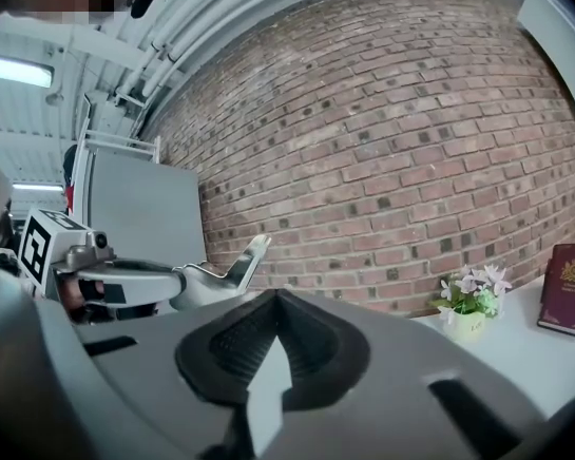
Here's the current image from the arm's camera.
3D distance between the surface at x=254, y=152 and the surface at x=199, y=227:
45.6 cm.
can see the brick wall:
True.
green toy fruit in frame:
False.
